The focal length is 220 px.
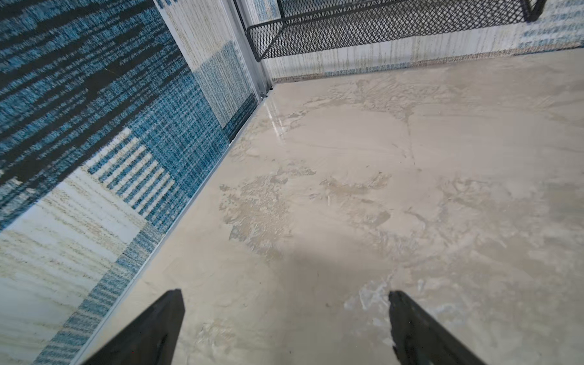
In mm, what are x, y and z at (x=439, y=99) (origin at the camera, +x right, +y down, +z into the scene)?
(195, -103, 293)

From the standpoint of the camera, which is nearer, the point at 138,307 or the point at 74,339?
the point at 138,307

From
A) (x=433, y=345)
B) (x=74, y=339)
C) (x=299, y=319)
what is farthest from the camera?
(x=74, y=339)

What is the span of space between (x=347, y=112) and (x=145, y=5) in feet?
1.026

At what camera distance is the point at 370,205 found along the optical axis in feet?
0.725

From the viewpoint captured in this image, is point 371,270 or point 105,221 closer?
point 371,270

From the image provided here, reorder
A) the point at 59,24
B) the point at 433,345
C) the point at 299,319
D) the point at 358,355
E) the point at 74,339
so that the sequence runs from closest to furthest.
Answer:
the point at 433,345, the point at 358,355, the point at 299,319, the point at 59,24, the point at 74,339

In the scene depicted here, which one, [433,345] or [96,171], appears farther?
[96,171]

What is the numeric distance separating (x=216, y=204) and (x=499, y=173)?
30.1 cm

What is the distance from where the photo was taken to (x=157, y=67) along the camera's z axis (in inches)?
11.96

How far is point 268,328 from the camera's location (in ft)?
0.578

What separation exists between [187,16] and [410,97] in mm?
364

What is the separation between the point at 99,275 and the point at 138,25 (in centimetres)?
30.8

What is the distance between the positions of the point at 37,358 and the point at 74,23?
0.338 m

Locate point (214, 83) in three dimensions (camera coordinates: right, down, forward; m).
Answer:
(-0.148, -0.175, 0.402)

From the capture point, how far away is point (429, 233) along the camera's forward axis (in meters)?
0.189

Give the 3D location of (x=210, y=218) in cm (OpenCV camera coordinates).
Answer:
(-10.3, 4.2, 26.8)

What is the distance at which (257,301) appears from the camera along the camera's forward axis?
19.1 centimetres

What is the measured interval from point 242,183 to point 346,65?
0.296 metres

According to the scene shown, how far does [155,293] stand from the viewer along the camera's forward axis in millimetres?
224

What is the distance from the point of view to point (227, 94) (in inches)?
17.22

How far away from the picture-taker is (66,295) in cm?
23.8

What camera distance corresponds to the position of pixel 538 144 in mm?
214
